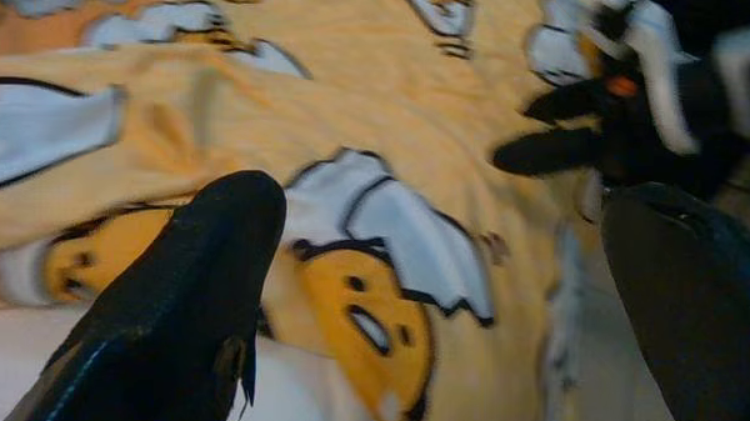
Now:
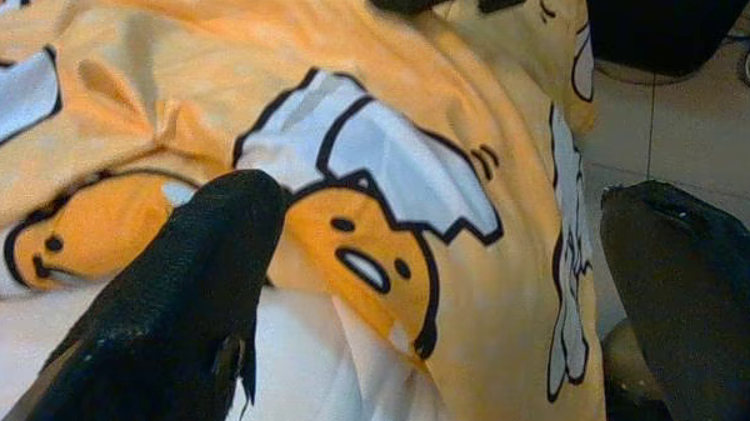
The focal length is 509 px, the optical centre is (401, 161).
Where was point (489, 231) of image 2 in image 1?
[486, 315]
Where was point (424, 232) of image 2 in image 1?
[428, 305]
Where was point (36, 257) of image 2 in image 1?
[65, 271]
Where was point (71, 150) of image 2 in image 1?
[122, 177]
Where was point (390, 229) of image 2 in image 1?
[397, 295]
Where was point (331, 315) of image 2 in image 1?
[326, 373]
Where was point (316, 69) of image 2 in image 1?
[347, 148]
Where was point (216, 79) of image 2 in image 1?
[260, 138]
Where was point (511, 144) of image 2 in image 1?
[515, 239]
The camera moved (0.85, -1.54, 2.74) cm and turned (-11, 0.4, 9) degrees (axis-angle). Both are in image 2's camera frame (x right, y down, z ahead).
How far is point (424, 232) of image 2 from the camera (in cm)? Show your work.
Match in image 1: (428, 305)
Lens distortion: small
With the camera's turn undone = (428, 305) rotated by (11, -0.4, -9) degrees = (438, 199)
Disparity in y = 199 - 232 = -33 px
Pixels from centre = 199 - 161 = 38 px
Depth = (focal length · move down - pixels from centre · move ahead) / disparity = (509 · (-1.54) - 38 · 2.74) / (-33) = (-783.86 - 104.12) / (-33) = -887.98 / (-33) = 26.9 cm
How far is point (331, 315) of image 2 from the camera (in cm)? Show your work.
Match in image 1: (326, 373)
Lens distortion: small
With the camera's turn undone = (326, 373) rotated by (11, -0.4, -9) degrees = (352, 275)
Disparity in y = 275 - 315 = -40 px
Pixels from centre = 275 - 161 = 114 px
Depth = (focal length · move down - pixels from centre · move ahead) / disparity = (509 · (-1.54) - 114 · 2.74) / (-40) = (-783.86 - 312.36) / (-40) = -1096.22 / (-40) = 27.4 cm
